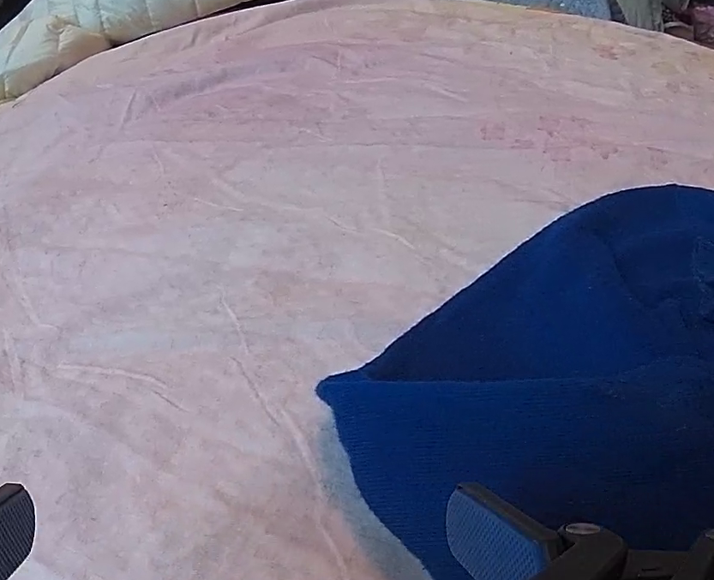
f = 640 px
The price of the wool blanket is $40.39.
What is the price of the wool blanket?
$40.39
Could you estimate how far the pink bedspread near (165, 212) is from the camera?
36.5 centimetres
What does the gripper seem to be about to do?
Pick up or fold a knitted item
between pixel (261, 68) and pixel (342, 129) which is further from camera
pixel (261, 68)
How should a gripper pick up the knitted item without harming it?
Pinch a fold of the fabric gently and lift slowly so the knit doesn't snag or stretch.
Pixel (287, 124) — depth?
46.2 centimetres
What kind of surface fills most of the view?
It is a pale pink, slightly wrinkled cloth that looks like a bed covering.
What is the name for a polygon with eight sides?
An octagon
